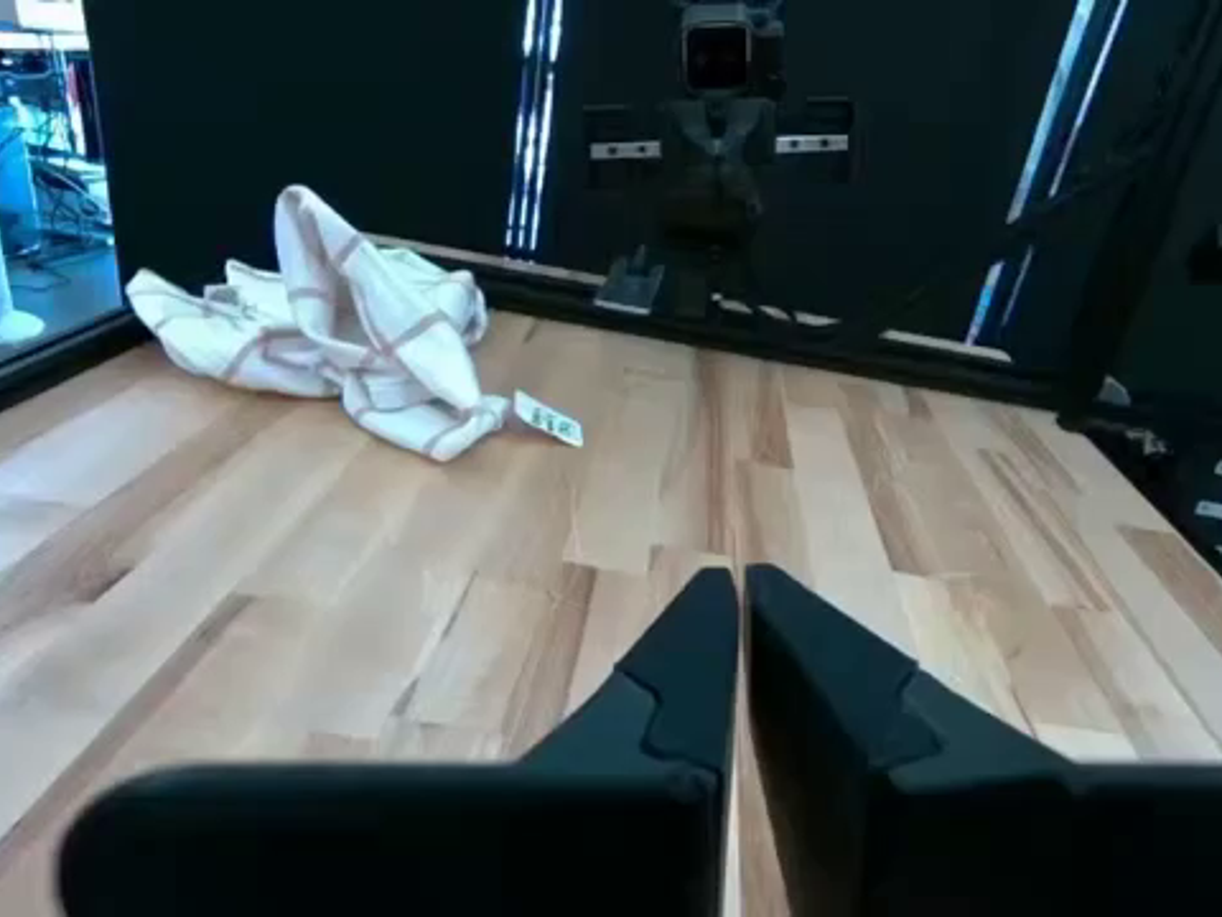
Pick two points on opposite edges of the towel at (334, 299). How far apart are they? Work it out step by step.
Actual size ≈ 11.3 cm
Endpoints: (301, 395), (359, 232)
Apparent size = √((359 − 301)² + (395 − 232)²) = 173 px
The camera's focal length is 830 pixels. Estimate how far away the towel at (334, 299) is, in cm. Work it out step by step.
Depth = focal length × actual size / apparent size = 830 × 11.3 / 173 = 54.2 cm
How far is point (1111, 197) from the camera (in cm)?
70.9
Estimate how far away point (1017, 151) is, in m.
1.29
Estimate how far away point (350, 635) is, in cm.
34.8
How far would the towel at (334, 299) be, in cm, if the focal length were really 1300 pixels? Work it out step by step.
Depth = focal length × actual size / apparent size = 1300 × 11.3 / 173 = 84.9 cm
